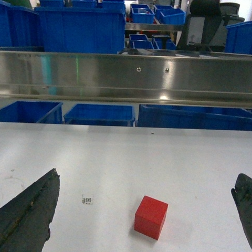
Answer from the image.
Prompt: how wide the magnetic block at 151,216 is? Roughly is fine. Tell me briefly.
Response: 4 centimeters, roughly.

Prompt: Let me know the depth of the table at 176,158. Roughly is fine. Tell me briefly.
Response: Roughly 44 centimeters from the viewpoint.

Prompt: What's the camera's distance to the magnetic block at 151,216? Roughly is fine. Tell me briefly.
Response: 27 centimeters, roughly.

